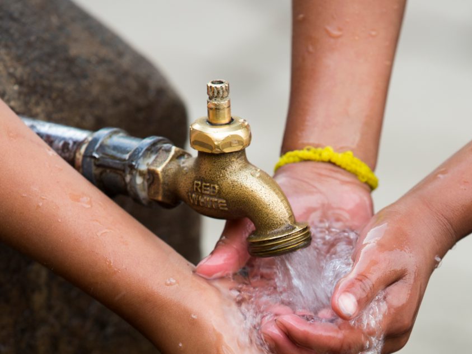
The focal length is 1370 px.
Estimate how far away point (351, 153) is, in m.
0.72
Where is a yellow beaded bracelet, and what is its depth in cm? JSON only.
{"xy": [332, 159], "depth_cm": 71.7}
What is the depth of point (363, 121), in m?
0.73
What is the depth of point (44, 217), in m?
0.61
